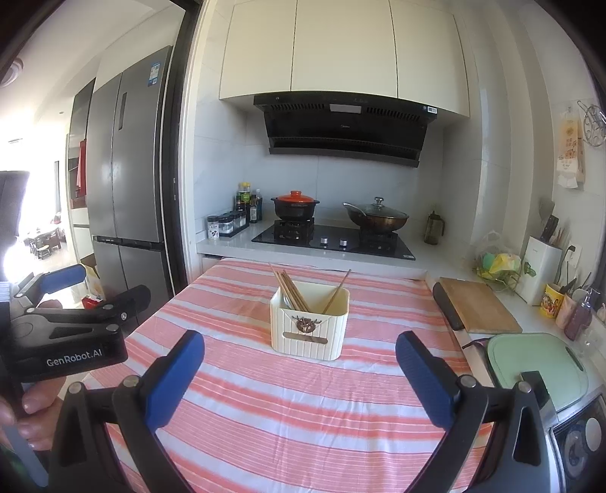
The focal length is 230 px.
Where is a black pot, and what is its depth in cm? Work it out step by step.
Location: (289, 211)
Edges: (275, 208), (314, 211)
Apparent size = √((314 − 275)² + (211 − 208)²) = 39 px
Physical size ≈ 19.7 cm
Depth = focal length × physical size / apparent size = 230 × 19.7 / 39 = 116.2 cm
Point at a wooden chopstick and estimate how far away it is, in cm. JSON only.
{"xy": [350, 269], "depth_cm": 89.3}
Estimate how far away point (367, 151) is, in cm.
116.7
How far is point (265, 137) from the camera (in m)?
1.32
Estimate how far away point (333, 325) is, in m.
0.45
